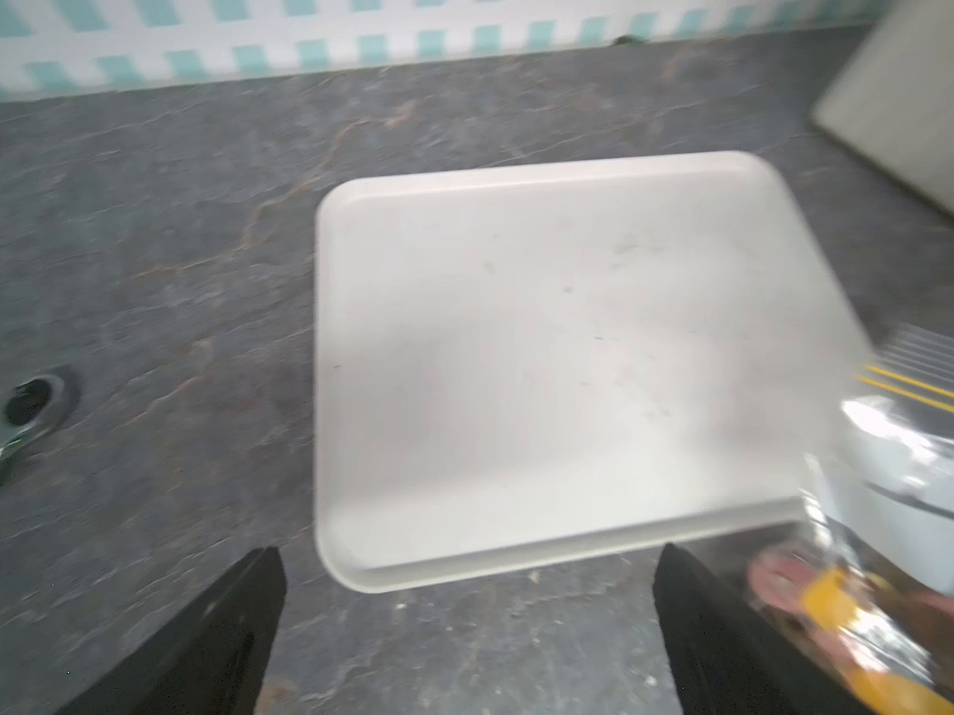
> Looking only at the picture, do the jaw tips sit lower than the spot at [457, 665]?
No
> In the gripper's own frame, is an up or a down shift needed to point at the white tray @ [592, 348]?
Down
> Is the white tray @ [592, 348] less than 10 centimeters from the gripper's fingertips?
No
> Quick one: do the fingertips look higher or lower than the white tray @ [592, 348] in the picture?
Lower
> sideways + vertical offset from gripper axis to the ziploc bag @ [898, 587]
197 millimeters to the right, 85 millimeters down
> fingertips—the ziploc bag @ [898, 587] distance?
About 221 millimeters
